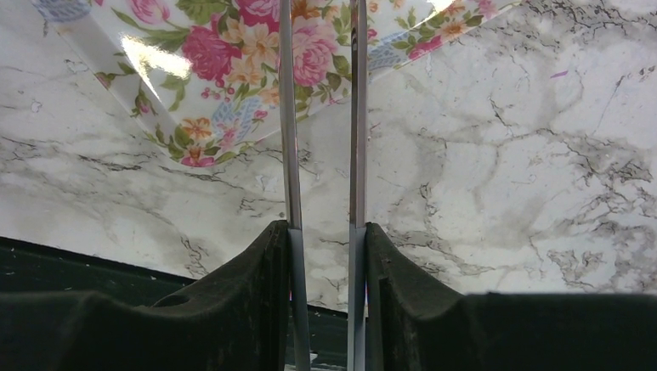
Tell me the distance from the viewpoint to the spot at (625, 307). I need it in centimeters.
Somewhere near 3.2cm.
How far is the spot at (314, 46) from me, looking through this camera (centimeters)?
19.2cm.
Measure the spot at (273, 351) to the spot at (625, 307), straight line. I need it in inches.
About 3.9in, straight-line.
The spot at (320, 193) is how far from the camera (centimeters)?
It's roughly 24.2cm from the lens.
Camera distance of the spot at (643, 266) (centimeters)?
35.2cm from the camera.
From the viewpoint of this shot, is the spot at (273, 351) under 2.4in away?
no
